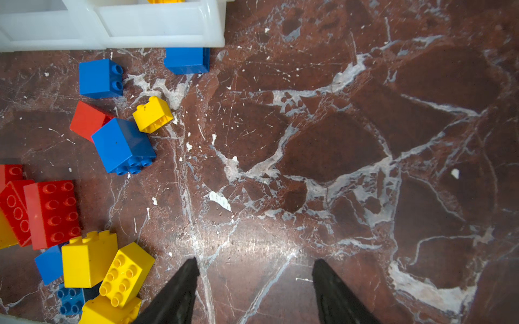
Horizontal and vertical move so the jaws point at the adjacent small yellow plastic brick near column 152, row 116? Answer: 9.7cm left / 4.5cm up.
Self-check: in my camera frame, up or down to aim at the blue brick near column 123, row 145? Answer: Up.
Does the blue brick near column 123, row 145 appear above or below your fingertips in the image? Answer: Above.
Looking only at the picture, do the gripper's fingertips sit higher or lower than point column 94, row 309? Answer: Higher.
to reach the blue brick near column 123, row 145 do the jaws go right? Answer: Nope.
